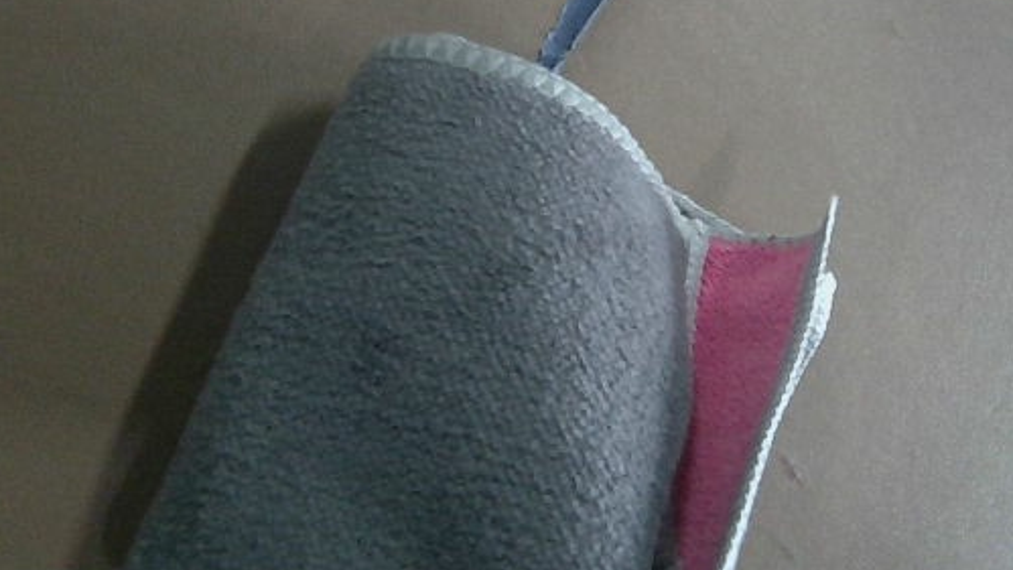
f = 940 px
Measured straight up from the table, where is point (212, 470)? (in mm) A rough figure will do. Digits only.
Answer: 32
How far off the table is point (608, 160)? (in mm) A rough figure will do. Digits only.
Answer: 44
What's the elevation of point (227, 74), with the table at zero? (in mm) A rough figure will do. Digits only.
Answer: 0
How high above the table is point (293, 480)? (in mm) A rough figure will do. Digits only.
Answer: 40
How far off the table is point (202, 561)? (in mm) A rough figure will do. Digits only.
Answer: 35
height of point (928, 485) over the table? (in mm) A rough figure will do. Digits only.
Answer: 0
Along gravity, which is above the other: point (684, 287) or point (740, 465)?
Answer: point (740, 465)
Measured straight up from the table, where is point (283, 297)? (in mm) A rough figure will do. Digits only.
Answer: 31
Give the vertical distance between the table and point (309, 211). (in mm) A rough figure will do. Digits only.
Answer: 27
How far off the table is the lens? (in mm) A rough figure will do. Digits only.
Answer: 220
